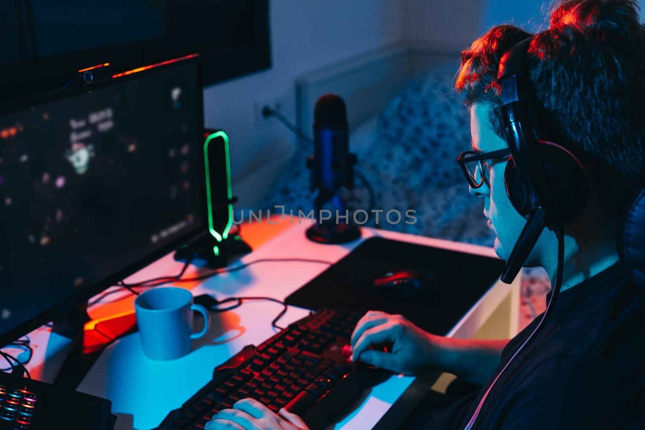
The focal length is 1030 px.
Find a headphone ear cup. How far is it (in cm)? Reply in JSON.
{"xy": [563, 182], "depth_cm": 108.7}
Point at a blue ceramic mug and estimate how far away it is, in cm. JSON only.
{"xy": [167, 322], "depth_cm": 138.2}
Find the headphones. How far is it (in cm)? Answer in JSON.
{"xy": [534, 165], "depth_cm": 108.8}
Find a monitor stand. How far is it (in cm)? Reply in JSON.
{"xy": [87, 341], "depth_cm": 143.2}
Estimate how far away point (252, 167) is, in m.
2.287
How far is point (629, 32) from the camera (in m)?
1.093
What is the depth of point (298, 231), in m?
1.852
